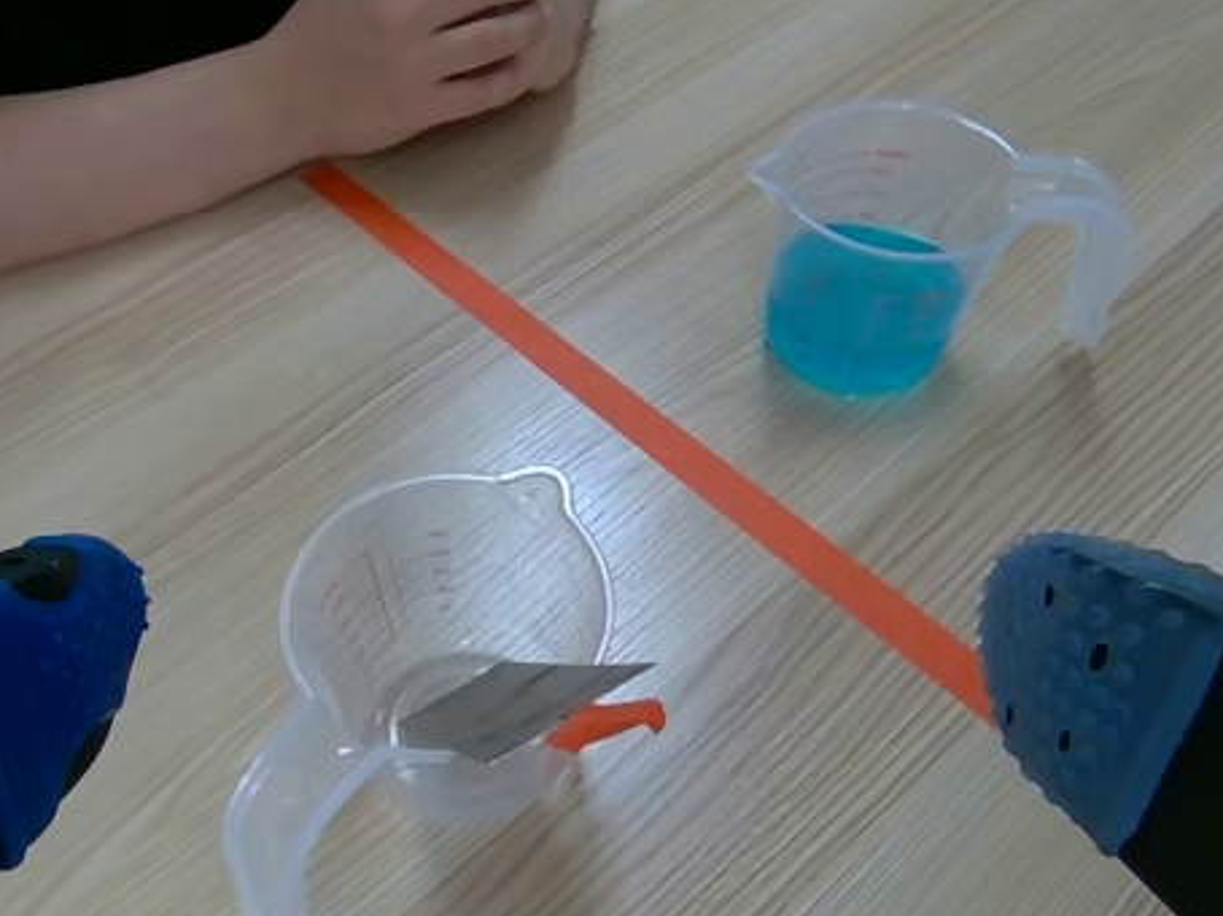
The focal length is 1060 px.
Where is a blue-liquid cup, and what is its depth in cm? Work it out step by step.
Location: (906, 198)
Edge pixels: (933, 108), (952, 339)
Size in the image = sqrt((952 - 933)^2 + (339 - 108)^2) = 232 px
Physical size: about 9.1 cm
Depth = focal length * physical size / size in the image = 1060 * 9.1 / 232 = 41.6 cm
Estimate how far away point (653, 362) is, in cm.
46.1
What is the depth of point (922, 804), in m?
0.345
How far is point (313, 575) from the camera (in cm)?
31.4
